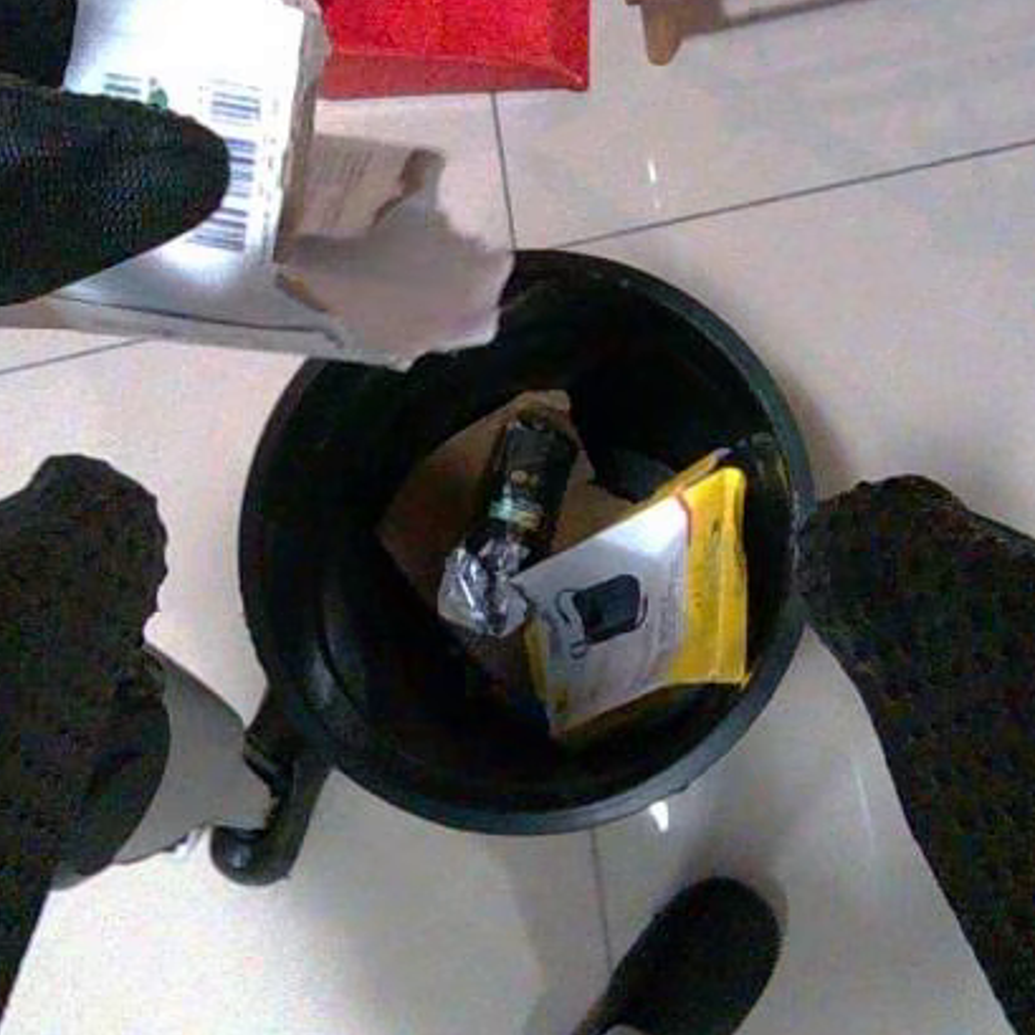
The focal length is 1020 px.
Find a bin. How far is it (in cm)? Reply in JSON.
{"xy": [365, 702], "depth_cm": 54.8}
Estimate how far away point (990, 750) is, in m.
0.08
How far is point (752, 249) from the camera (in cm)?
67.7
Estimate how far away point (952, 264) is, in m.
0.64
